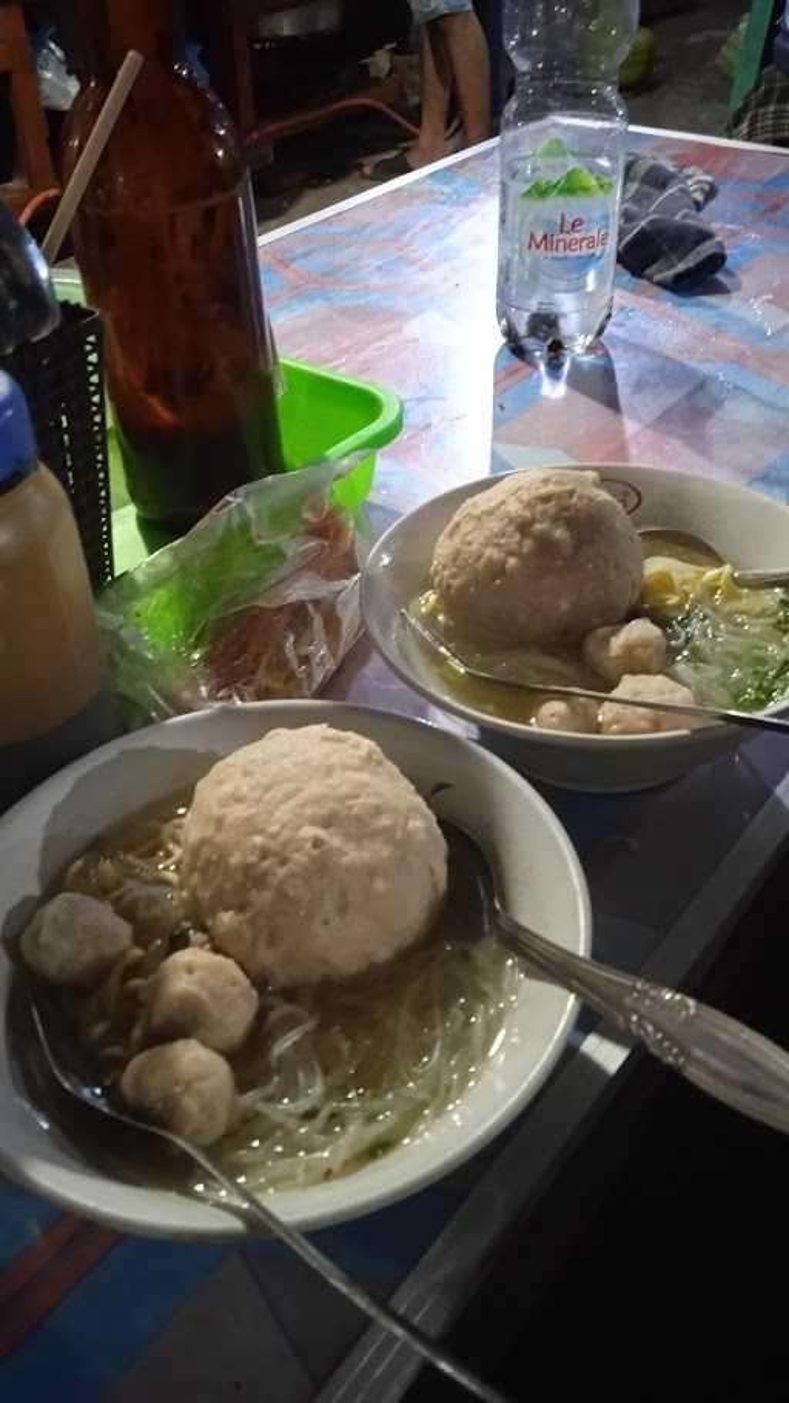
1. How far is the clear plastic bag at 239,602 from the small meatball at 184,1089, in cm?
26.2 cm
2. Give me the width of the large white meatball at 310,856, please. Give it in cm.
8.5 cm
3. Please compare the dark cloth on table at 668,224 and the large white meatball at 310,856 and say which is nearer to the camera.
the large white meatball
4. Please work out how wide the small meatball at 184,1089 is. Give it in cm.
3.5 cm
